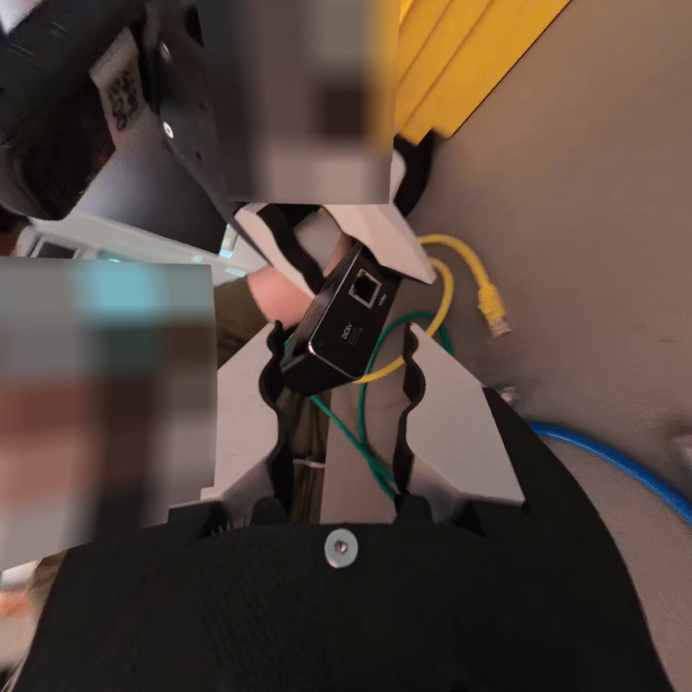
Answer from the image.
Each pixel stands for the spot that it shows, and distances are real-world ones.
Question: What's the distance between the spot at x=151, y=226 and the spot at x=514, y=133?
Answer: 2.388 metres

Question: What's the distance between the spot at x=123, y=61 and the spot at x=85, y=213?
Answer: 2.473 metres

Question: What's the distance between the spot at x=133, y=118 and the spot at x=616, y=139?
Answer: 0.255 metres

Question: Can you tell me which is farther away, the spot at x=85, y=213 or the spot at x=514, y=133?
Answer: The spot at x=85, y=213

